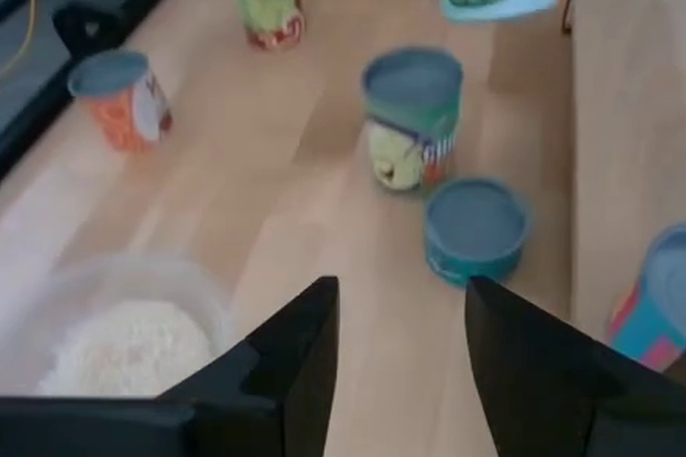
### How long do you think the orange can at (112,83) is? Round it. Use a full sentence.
Based on the photo, the length of the orange can at (112,83) is estimated at 8 centimeters.

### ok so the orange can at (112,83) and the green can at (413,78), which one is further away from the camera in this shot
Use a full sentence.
Given the orange can at (112,83) and the green can at (413,78), the farther one from the lens is the orange can.

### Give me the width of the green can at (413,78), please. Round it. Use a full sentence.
To fit around the green can at (413,78), the fingers should spread 6 centimeters.

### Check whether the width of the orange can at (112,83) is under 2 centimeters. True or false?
False.

